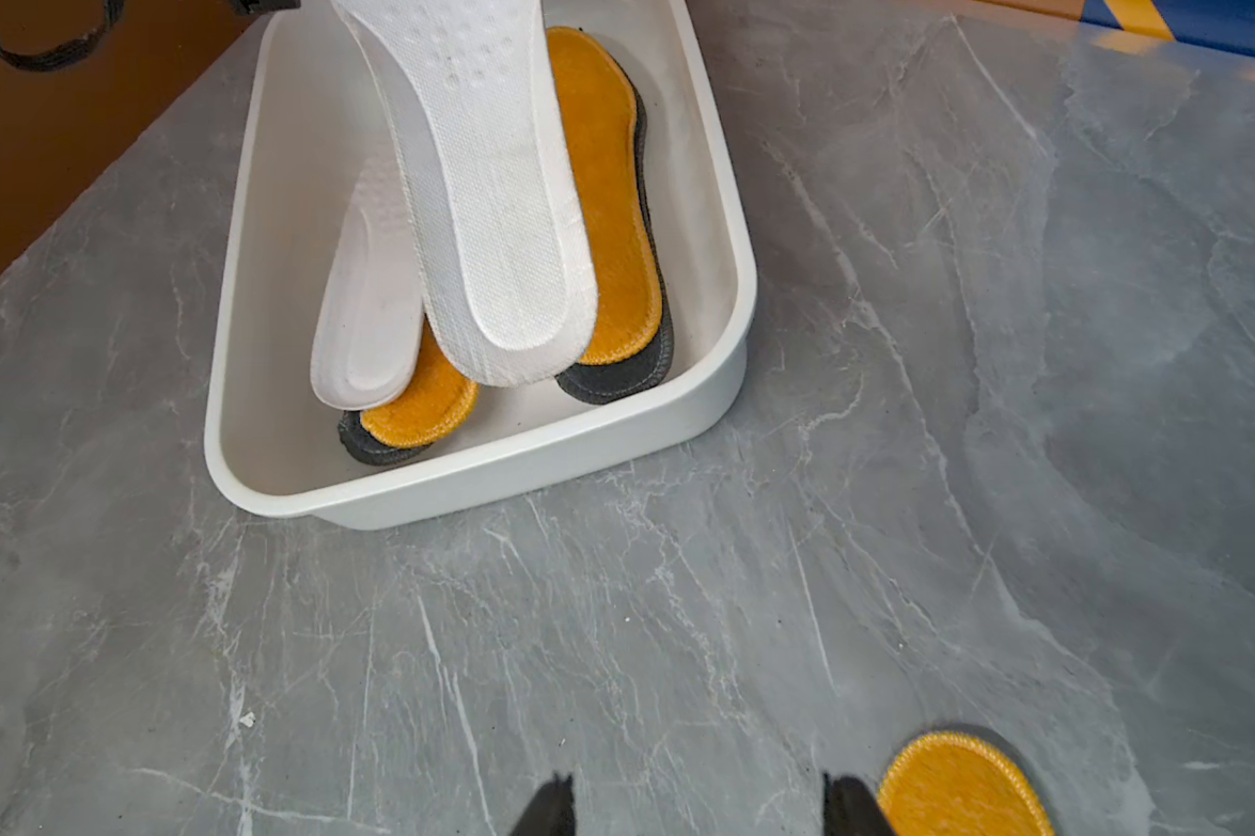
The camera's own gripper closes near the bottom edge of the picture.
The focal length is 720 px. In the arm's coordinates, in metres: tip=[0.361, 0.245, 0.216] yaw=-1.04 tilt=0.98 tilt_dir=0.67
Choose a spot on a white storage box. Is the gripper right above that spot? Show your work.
White storage box: at (532, 439)
Where the gripper would land: (809, 828)
Offset right in the image ≈ -0.094 m
Offset up in the image ≈ 0.124 m
Image right, in the arm's axes = (cos(yaw), sin(yaw)) = (cos(-1.04), sin(-1.04)) = (0.506, -0.862)
Image up, in the arm's axes = (-sin(yaw), cos(yaw)) = (0.862, 0.506)
Move = offset right × image right + offset up × image up = -0.094 × (0.506, -0.862) + 0.124 × (0.862, 0.506) = (0.059, 0.144) m
New position = tip + move = (0.361, 0.245) + (0.059, 0.144) = (0.420, 0.389) m
Length of the move = √(0.059² + 0.144²) = 0.156 m
Lined up (within 0.02 m)? 0.156 ≥ 0.02, so no
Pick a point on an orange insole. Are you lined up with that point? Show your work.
Orange insole: at (596, 96)
Where the gripper would land: (809, 828)
Offset right in the image ≈ -0.097 m
Offset up in the image ≈ 0.349 m
Image right, in the arm's axes = (cos(yaw), sin(yaw)) = (cos(-1.04), sin(-1.04)) = (0.506, -0.862)
Image up, in the arm's axes = (-sin(yaw), cos(yaw)) = (0.862, 0.506)
Move = offset right × image right + offset up × image up = -0.097 × (0.506, -0.862) + 0.349 × (0.862, 0.506) = (0.252, 0.260) m
New position = tip + move = (0.361, 0.245) + (0.252, 0.260) = (0.613, 0.505) m
Length of the move = √(0.252² + 0.260²) = 0.362 m
Lined up (within 0.02 m)? 0.362 ≥ 0.02, so no
